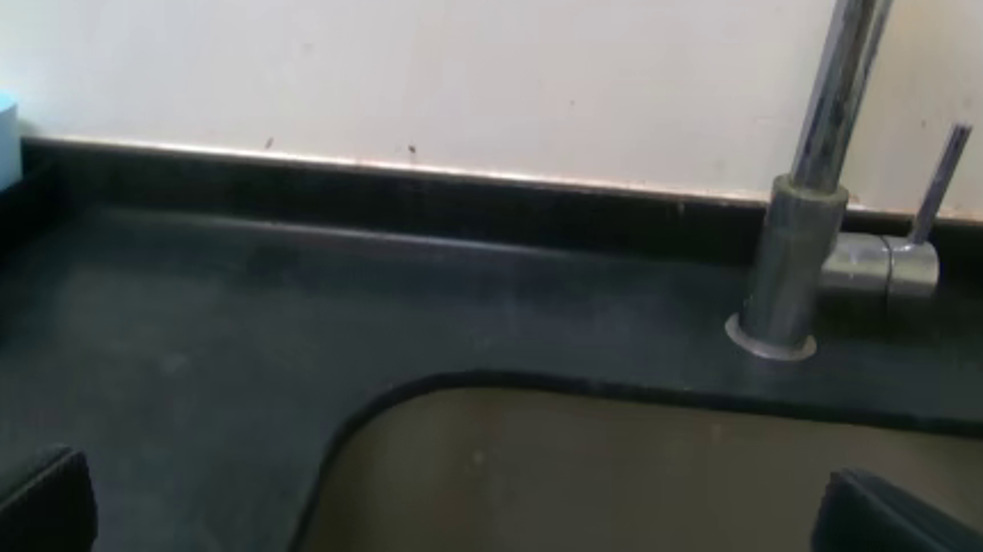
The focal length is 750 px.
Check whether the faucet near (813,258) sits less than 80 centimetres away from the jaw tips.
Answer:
yep
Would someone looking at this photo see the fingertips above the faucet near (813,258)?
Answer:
nope
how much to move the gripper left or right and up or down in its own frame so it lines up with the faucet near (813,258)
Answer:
17.0 centimetres right, then 10.9 centimetres down
